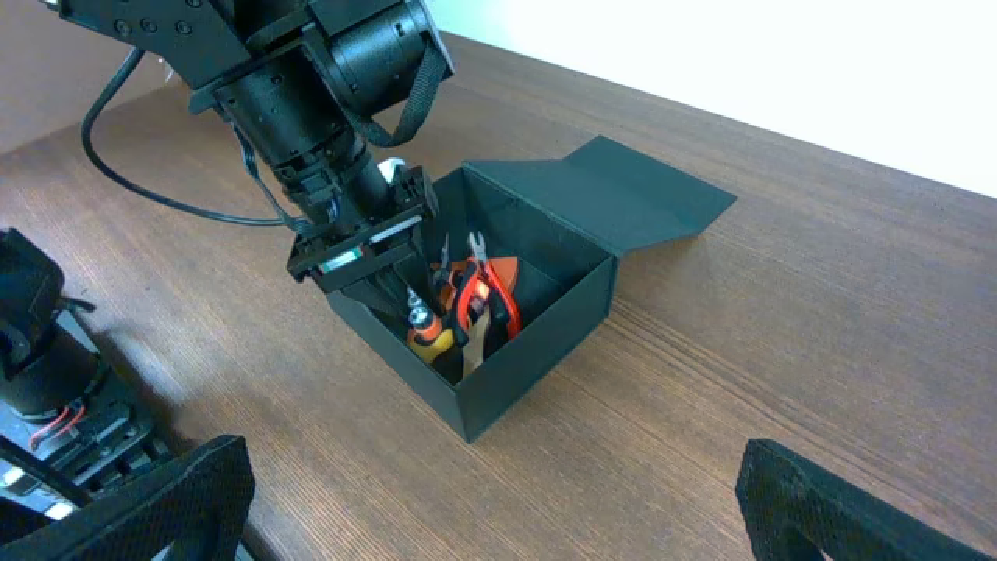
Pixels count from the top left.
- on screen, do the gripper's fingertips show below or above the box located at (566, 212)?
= below
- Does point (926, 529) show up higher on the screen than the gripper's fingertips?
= no
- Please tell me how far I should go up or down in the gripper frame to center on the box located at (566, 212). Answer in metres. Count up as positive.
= -0.068
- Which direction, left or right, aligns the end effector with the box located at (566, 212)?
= right
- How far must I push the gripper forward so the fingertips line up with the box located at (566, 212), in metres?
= 0.381
